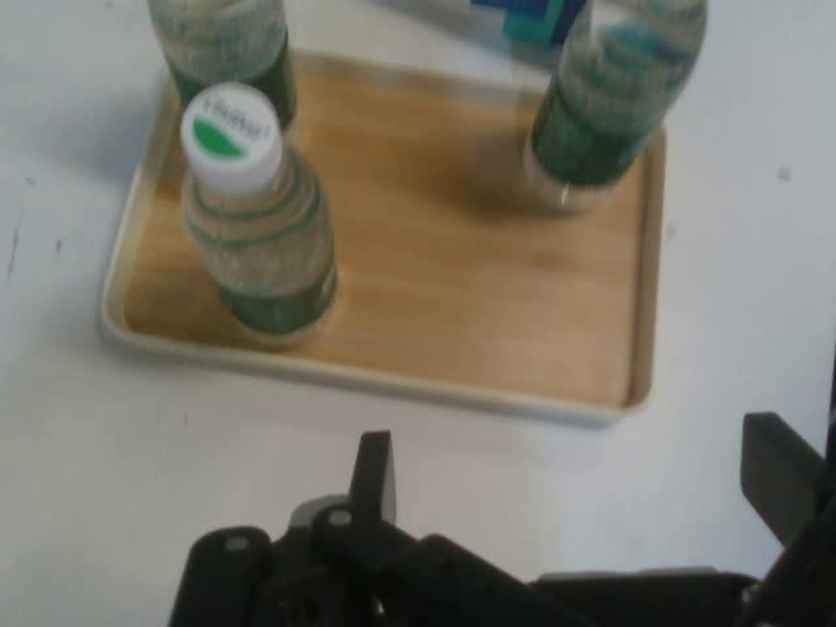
(1) How far should the jaws open to grab the white cap near (230, 131) in millimetres? Just the number.
Solution: 32
(2) How far does the camera sit from the bottle near (256, 216) in millimetres? Just the number.
Solution: 294
